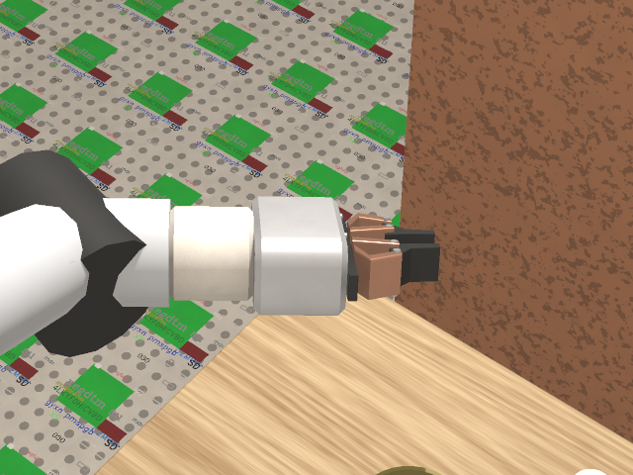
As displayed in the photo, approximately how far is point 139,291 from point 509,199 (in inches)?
19.12

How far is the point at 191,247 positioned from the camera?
0.887 m

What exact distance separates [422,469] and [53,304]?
0.323m

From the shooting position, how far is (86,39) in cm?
288.1

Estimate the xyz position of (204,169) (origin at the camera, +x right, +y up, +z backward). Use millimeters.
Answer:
(-207, 125, -2642)

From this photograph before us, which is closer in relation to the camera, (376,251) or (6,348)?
(6,348)

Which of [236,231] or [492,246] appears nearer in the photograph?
[236,231]

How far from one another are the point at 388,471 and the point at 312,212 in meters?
0.206

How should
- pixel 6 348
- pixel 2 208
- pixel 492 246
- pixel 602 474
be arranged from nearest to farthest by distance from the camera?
pixel 6 348, pixel 2 208, pixel 602 474, pixel 492 246

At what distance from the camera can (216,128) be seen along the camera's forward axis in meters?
2.714

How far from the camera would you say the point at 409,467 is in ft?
3.304

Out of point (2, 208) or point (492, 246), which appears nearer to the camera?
point (2, 208)

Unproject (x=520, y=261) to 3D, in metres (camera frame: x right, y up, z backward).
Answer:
(0.189, -0.022, -1.324)

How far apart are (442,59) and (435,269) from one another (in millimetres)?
352

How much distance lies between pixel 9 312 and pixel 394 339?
0.515m

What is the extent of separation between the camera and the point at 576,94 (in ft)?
3.756

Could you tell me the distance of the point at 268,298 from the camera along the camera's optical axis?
87.8 centimetres

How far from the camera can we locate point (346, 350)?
1.191 m

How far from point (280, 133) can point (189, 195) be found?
0.228 meters

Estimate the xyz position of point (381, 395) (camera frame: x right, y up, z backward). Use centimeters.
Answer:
(5.3, -12.8, -116.2)

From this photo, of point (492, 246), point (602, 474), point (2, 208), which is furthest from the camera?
point (492, 246)

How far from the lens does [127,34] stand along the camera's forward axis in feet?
9.486

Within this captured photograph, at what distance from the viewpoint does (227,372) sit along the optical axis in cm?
117.7
